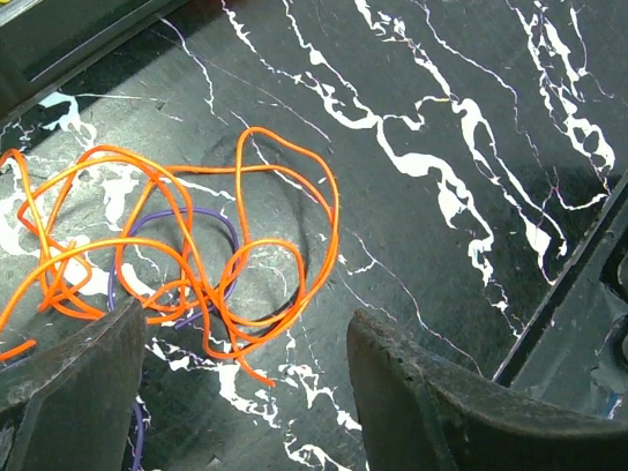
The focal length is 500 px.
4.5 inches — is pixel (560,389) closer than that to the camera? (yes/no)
no
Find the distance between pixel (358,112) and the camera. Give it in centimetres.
24.2 centimetres
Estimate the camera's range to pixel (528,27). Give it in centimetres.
30.4 centimetres
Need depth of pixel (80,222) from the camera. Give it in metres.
0.176 metres
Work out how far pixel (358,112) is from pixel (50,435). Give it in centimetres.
19.9 centimetres
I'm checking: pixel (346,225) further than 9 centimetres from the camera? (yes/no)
yes
